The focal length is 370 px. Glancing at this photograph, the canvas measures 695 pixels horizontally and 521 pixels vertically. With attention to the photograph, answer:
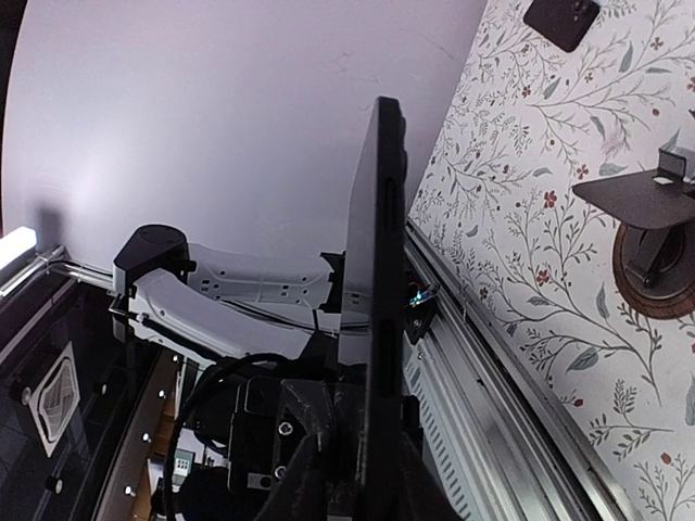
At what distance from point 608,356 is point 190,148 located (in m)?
0.72

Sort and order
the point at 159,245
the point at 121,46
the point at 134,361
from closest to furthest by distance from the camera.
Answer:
the point at 159,245, the point at 121,46, the point at 134,361

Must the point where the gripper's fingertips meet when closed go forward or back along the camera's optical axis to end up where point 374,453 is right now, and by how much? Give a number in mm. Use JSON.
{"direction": "back", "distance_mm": 25}

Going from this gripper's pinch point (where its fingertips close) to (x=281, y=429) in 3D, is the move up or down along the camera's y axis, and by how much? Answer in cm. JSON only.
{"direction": "down", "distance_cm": 3.0}

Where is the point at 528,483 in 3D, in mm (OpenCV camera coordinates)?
(148, 186, 242)

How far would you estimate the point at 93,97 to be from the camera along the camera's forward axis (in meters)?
0.57

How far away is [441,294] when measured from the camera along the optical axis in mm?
486

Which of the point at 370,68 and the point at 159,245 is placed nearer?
the point at 159,245

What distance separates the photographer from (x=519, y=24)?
41.8 centimetres

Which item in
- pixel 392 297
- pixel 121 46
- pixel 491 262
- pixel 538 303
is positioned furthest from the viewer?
pixel 121 46

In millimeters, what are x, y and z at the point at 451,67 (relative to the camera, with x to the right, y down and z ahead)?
(202, -378, 649)

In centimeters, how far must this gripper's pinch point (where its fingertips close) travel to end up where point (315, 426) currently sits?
2.6

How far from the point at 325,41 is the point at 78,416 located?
4.64m

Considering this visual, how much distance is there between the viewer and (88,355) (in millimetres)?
3473

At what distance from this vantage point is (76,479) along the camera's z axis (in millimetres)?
2883

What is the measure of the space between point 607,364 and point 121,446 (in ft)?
15.77

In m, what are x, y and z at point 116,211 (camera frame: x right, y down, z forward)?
(-0.495, -0.101, 0.678)

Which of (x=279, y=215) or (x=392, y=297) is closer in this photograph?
(x=392, y=297)

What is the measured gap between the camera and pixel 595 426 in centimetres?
20.5

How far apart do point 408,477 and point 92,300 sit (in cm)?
459.8

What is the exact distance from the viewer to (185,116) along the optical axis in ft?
2.06

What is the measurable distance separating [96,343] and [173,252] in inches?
175.72

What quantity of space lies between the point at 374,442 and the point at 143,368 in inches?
194.99

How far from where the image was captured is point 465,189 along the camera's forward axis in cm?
49.1

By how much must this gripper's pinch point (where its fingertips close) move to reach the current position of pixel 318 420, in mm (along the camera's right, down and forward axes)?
(-12, 2, 23)

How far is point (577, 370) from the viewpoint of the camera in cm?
24.0

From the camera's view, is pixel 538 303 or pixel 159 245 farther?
pixel 159 245
